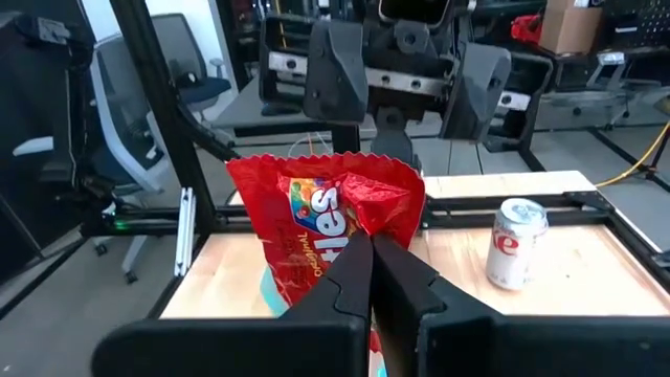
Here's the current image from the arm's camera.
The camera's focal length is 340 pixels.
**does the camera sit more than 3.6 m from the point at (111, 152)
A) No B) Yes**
A) No

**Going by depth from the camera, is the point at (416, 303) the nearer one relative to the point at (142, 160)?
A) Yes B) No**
A) Yes

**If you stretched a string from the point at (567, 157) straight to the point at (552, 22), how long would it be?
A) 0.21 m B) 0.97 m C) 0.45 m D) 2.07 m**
B) 0.97 m

